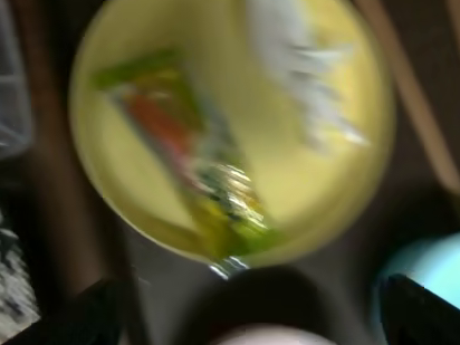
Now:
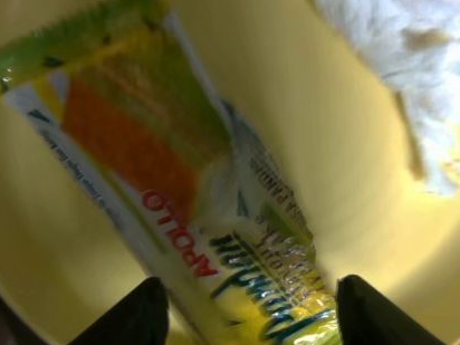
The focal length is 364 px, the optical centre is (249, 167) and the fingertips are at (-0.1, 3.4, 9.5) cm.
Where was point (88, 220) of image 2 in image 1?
[138, 159]
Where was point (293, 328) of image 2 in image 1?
[238, 224]
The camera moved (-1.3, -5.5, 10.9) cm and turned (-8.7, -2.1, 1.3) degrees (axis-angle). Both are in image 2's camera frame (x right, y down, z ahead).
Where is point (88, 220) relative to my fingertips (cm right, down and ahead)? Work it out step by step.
In image 1: (138, 159)
Lens distortion: small
Corrected for the turn = (138, 159) rotated by (8.7, 2.1, -1.3) degrees = (150, 106)
Parallax in y = 106 − 220 = -114 px
Pixels from centre = 106 − 167 = -61 px
Depth = (focal length × move down − pixels from centre × move ahead) ÷ parallax = (364 × (-5.5) − (-61) × 10.9) ÷ (-114) = (-2002 − (-664.9)) ÷ (-114) = -1337.1 ÷ (-114) = 11.7 cm
Right of the camera = (x − centre x) × depth ÷ focal length = (88 − 249) × 11.7 ÷ 364 = -5.2 cm
Down from the camera = (y − centre y) × depth ÷ focal length = (220 − 167) × 11.7 ÷ 364 = 1.7 cm
From the fingertips = (right, down, depth) − fingertips = (-5.2, 1.7, 11.7) − (-0.1, 3.4, 9.5) = (-5.1, -1.7, 2.2) cm
Between the fingers? no
